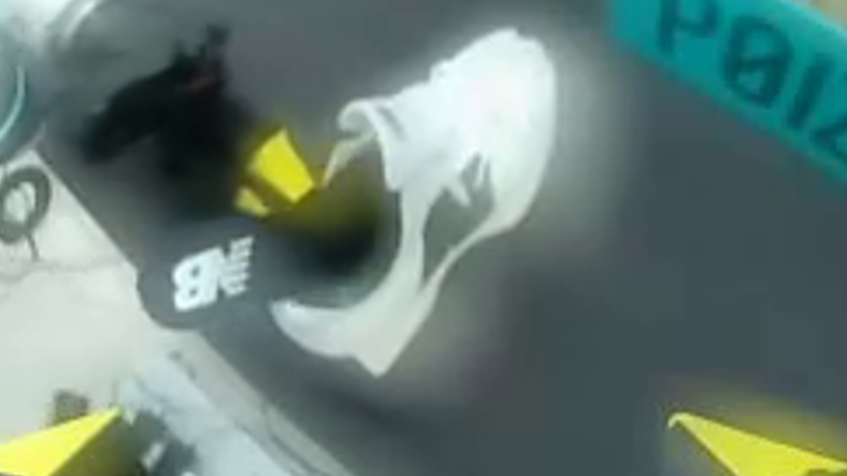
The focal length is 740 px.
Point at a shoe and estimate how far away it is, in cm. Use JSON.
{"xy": [467, 141], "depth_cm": 50.1}
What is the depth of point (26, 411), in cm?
143.0
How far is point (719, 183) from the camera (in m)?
0.532
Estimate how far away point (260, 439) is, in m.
1.193
